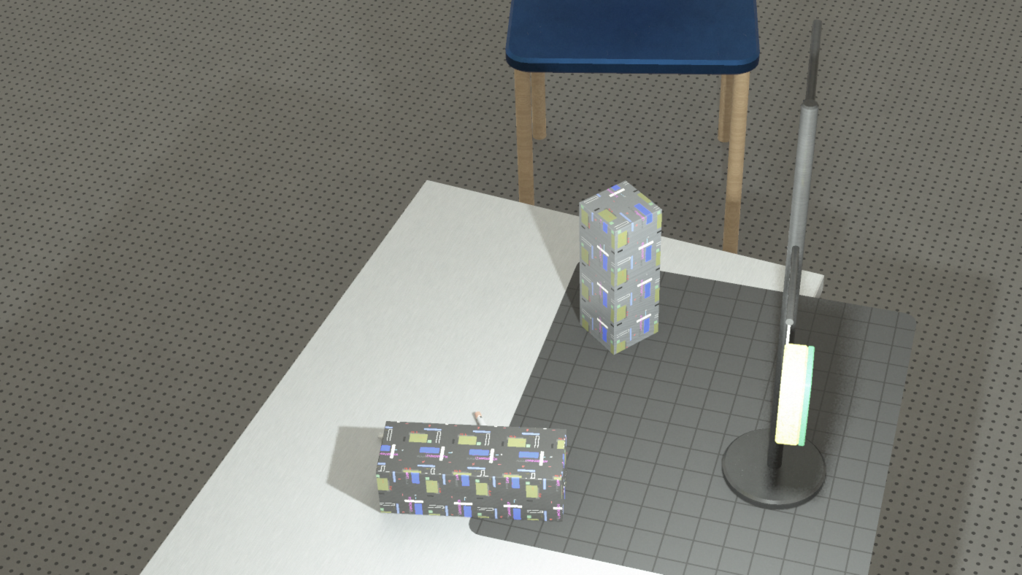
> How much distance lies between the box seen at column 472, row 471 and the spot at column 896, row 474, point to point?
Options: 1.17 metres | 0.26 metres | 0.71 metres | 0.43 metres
1.17 metres
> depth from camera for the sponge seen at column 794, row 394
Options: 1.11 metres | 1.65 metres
1.65 metres
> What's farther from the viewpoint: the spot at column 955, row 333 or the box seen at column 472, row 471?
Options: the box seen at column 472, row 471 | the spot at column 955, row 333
the spot at column 955, row 333
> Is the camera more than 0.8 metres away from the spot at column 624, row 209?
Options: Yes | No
Yes
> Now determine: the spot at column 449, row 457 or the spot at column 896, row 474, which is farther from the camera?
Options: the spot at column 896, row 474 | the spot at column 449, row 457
the spot at column 896, row 474
